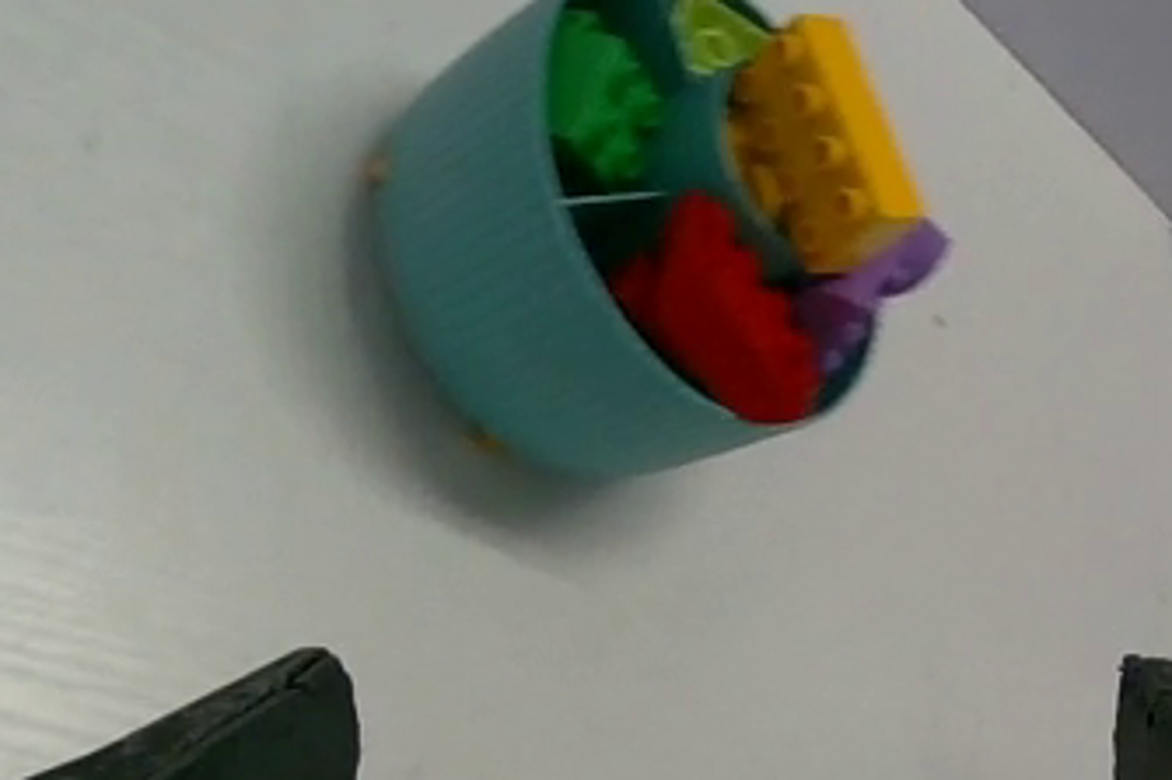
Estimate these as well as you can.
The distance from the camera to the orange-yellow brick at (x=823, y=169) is 37.3 centimetres.
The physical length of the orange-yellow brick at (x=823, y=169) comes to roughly 6.3 centimetres.
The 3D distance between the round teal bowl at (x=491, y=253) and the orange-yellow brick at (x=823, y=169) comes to 9.2 centimetres.
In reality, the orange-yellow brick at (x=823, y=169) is 4.0 centimetres wide.
